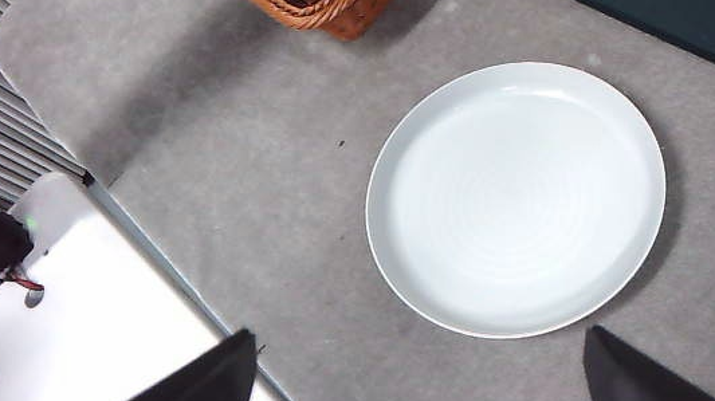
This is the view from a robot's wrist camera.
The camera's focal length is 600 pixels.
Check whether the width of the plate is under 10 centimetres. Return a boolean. false
